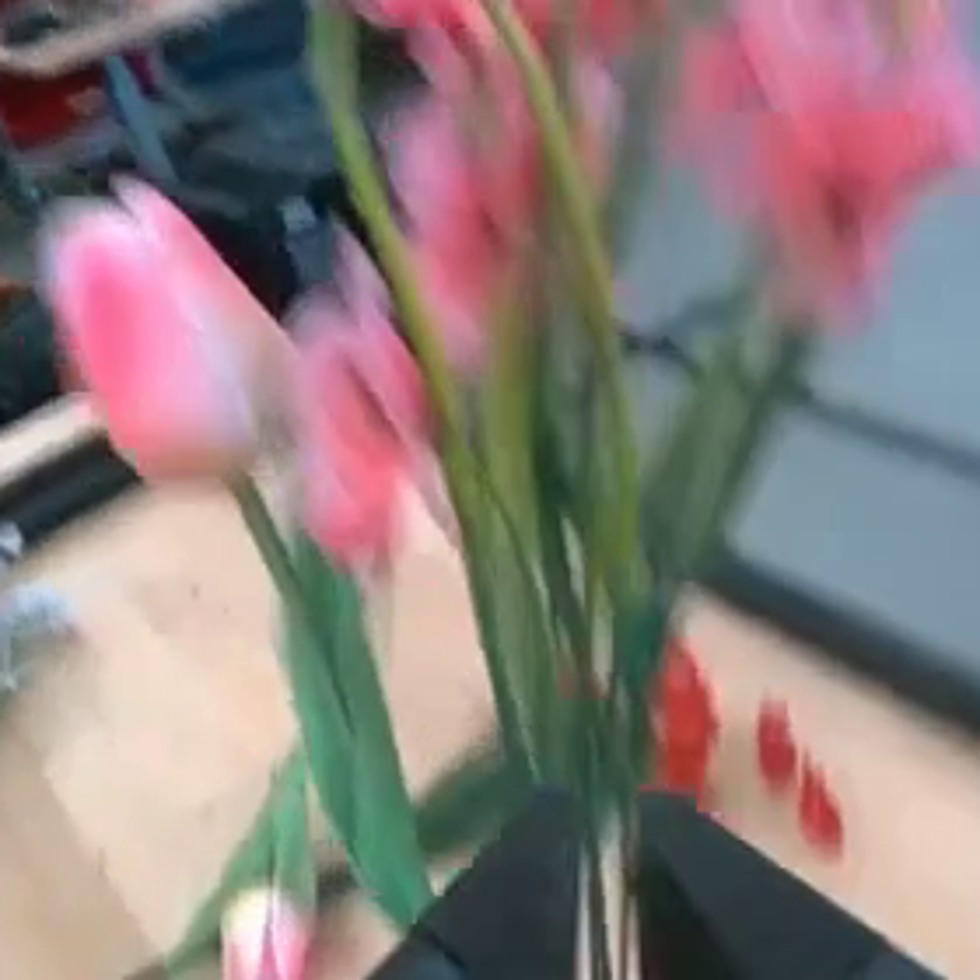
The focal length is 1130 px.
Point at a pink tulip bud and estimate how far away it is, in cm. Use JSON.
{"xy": [264, 925], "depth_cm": 43.4}
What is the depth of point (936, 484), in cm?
197.8
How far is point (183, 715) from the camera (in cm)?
58.3
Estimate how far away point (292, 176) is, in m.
2.287
